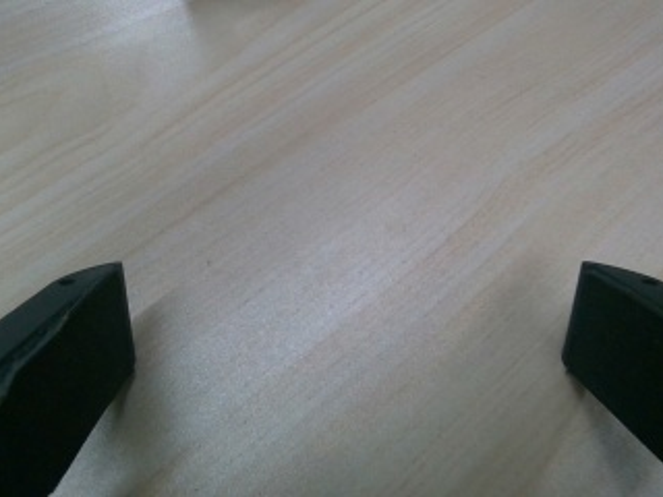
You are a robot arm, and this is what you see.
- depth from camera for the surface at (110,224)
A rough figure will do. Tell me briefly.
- Approximately 12 cm.
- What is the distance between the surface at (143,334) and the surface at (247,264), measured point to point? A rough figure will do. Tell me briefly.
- 3 cm
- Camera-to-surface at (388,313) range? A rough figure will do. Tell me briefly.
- The depth is 11 cm.
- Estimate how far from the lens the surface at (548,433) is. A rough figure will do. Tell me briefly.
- I'd say 10 cm.
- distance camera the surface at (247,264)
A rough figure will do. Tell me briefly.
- 12 cm from the camera.
